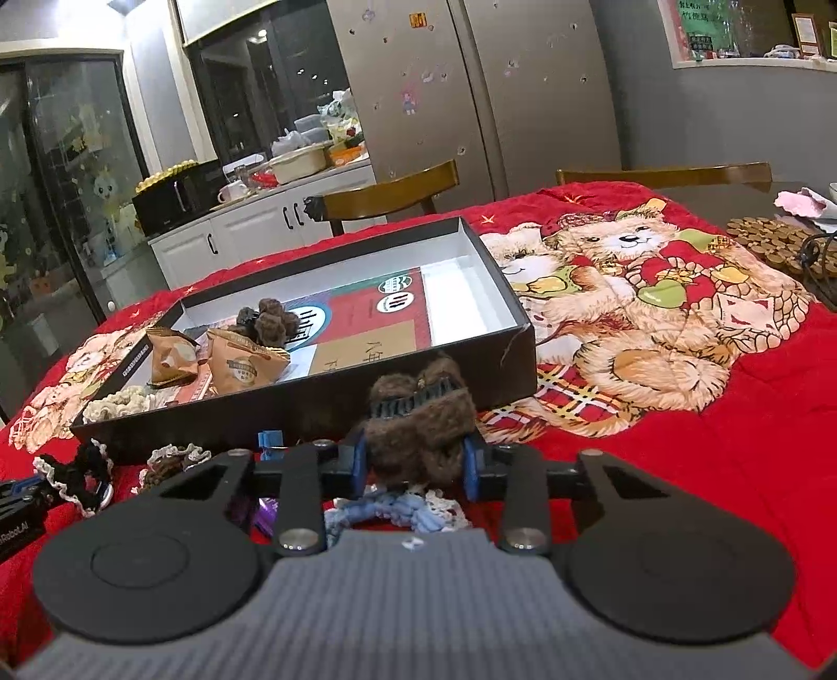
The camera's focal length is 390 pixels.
> Guess how far the brown snack packet near <239, 364> is from the lens. Use a full sentence.
The range from the camera to the brown snack packet near <239, 364> is 22.0 cm.
> Tell me the distance between the shallow black-rimmed box near <477, 322> and the brown snack packet near <239, 364>. Use a full sentence.
Measured in 3D, the distance from the shallow black-rimmed box near <477, 322> to the brown snack packet near <239, 364> is 15.1 cm.
> Planning a pinch grasp on the brown fuzzy hair clip near <422, 416>: how wide is it? Use a full sentence.
Width-wise, the brown fuzzy hair clip near <422, 416> comes in at 3.6 cm.
> What's the distance to the brown fuzzy hair clip near <422, 416> from the camera position? Use a full sentence.
Relative to the camera, the brown fuzzy hair clip near <422, 416> sits at a depth of 12.2 cm.
> Along the viewing direction, how far away is the shallow black-rimmed box near <477, 322>? Use a full sentence.
Relative to the camera, the shallow black-rimmed box near <477, 322> sits at a depth of 24.8 cm.
